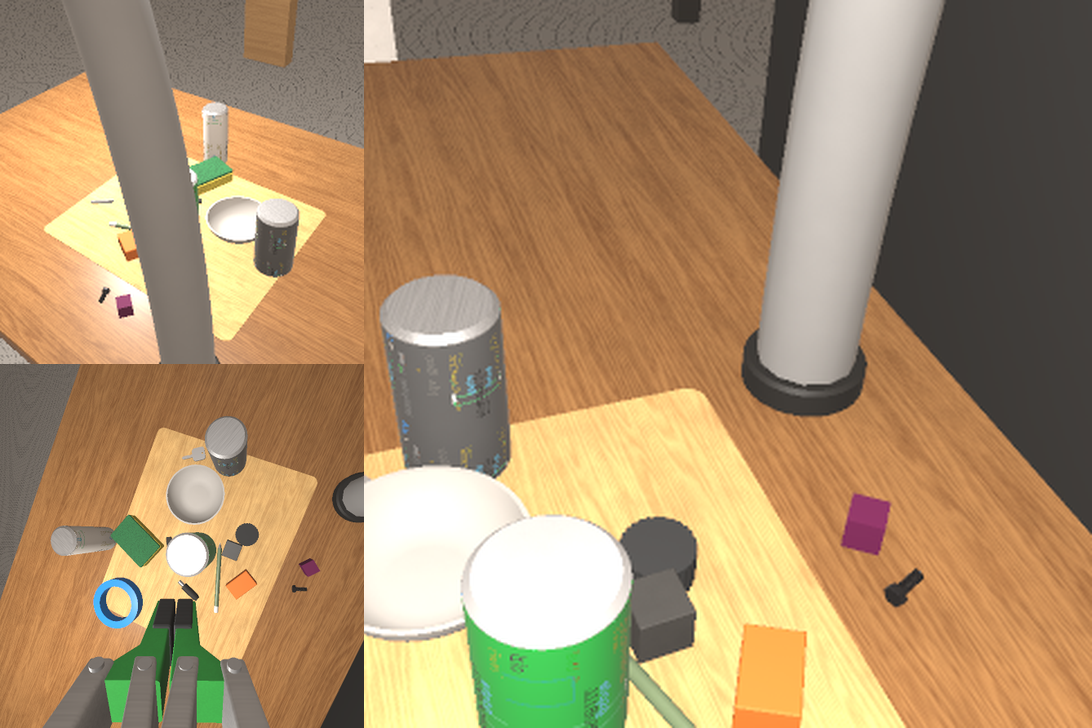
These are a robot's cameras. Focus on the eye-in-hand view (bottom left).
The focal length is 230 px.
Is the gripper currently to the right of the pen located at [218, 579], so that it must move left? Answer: no
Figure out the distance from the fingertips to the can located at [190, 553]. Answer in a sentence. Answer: The can located at [190, 553] sits 26.0 centimeters from the gripper's fingertips.
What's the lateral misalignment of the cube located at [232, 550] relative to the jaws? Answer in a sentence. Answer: For the fingers to line up with the cube located at [232, 550], the hand should shift 7.5 centimeters to the right.
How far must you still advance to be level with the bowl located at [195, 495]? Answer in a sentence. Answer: Moving straight along its axis, the tool tip reaches the level of the bowl located at [195, 495] after 38.6 centimeters.
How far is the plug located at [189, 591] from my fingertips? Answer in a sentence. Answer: The distance from the fingertips to the plug located at [189, 591] is 36.8 centimeters.
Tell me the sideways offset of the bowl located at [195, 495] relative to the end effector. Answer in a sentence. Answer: Measured sideways from the fingers, the position of the bowl located at [195, 495] is 0.4 centimeters to the right.
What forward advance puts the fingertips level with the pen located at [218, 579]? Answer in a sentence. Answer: The approach depth from the fingertips to the pen located at [218, 579] is about 31.7 centimeters.
